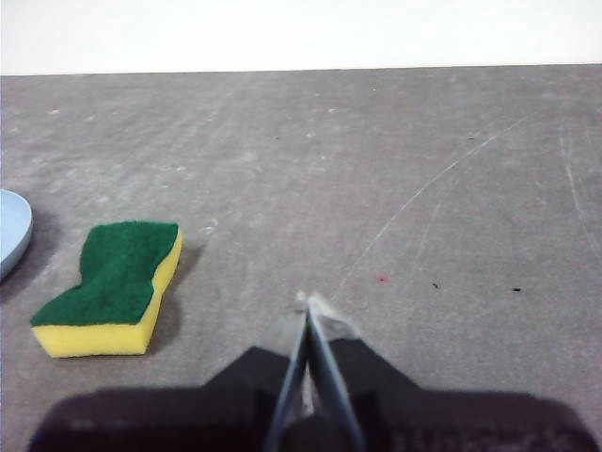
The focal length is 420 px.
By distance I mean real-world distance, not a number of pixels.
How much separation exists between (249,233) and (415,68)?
0.509 metres

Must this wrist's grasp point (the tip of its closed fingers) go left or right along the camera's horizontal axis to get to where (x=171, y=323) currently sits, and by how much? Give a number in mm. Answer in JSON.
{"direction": "left", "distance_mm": 92}

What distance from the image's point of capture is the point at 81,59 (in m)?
0.800

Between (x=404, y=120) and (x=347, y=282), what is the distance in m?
0.308

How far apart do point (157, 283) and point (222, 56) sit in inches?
23.13

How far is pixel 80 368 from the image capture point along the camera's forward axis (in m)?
0.261

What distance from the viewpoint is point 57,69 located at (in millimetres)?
817

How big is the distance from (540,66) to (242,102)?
1.579ft

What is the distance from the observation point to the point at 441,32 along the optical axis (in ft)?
2.272

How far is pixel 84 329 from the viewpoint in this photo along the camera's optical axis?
250mm

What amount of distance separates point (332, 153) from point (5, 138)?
0.448 meters

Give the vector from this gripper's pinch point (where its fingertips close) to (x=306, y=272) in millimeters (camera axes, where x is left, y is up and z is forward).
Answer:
(2, -10, 185)

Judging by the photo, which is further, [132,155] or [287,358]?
[132,155]

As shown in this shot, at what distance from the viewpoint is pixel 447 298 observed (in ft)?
0.946

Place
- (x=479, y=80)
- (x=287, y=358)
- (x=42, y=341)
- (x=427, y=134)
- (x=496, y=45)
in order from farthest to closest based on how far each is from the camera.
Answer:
(x=496, y=45), (x=479, y=80), (x=427, y=134), (x=42, y=341), (x=287, y=358)

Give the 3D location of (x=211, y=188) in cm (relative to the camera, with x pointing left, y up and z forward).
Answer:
(9.9, 3.6, 42.9)

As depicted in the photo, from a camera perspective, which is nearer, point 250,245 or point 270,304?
point 270,304

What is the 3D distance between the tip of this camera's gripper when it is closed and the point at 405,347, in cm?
14.6

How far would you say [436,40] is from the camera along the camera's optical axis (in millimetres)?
700

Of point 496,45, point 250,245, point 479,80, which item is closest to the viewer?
point 250,245

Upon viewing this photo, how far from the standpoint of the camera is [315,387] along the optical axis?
112 mm

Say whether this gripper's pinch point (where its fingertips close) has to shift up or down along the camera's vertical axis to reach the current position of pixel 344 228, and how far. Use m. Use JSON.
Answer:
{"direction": "up", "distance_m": 0.023}

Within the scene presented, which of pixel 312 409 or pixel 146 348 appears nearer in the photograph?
pixel 312 409

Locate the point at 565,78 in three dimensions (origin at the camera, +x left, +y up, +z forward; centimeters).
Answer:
(-38.1, 21.7, 63.1)

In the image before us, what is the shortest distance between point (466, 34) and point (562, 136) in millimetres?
300

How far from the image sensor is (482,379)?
0.239 metres

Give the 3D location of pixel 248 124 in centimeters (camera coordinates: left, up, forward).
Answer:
(7.9, 13.3, 56.3)
